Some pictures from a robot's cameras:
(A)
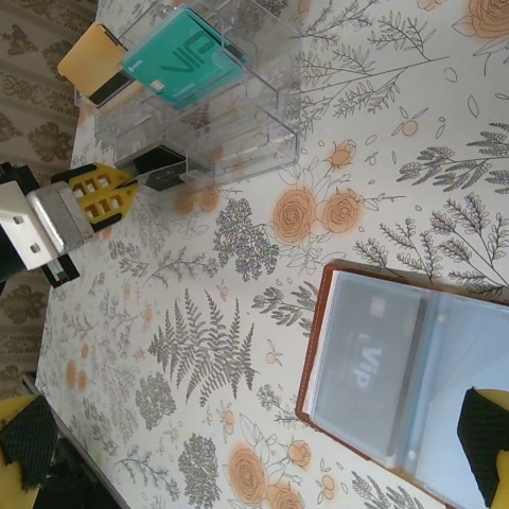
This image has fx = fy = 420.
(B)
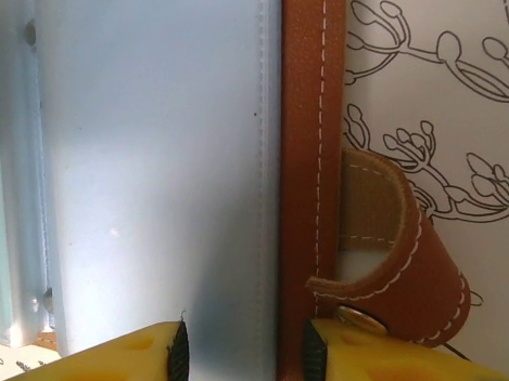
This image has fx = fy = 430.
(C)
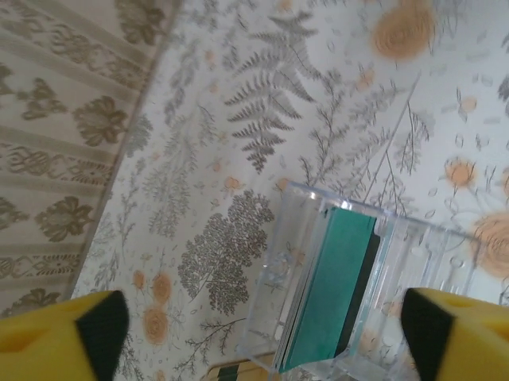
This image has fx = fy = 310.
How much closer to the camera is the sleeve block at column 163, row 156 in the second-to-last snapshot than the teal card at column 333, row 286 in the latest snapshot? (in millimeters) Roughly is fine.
77 millimetres
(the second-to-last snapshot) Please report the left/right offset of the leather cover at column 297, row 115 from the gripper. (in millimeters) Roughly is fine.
Right: 10 millimetres
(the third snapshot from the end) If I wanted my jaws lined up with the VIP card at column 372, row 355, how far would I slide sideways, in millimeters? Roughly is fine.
Right: 66 millimetres
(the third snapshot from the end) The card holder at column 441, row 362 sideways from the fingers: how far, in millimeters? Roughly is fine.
Right: 93 millimetres
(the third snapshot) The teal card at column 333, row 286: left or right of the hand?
Right
